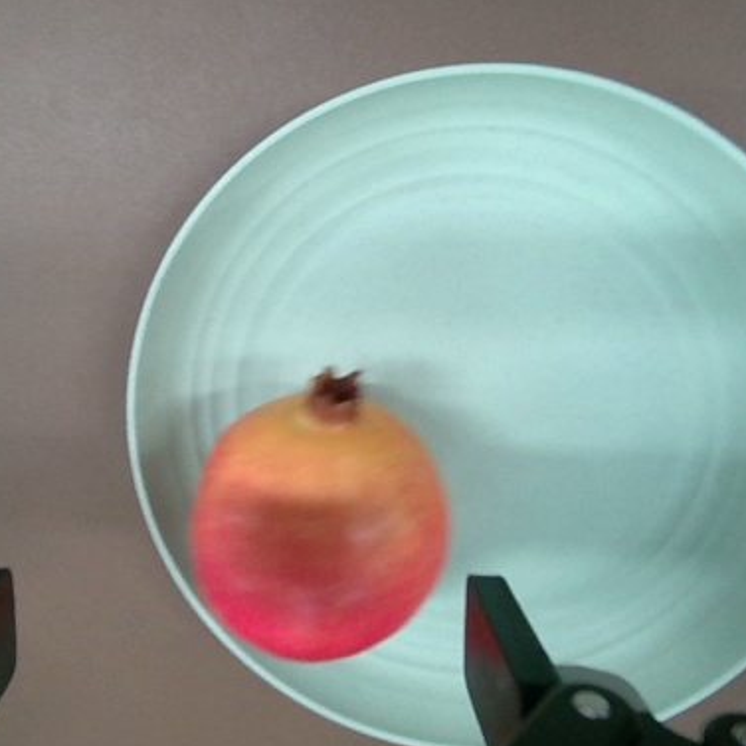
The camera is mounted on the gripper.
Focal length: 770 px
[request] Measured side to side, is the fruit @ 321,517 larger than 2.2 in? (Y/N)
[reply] Y.
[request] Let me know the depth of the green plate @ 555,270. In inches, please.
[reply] Approx. 9.9 in.
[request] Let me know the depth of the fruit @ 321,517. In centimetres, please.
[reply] Approx. 21.1 cm.
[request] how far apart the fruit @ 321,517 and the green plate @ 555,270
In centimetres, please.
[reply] Approx. 11.3 cm.
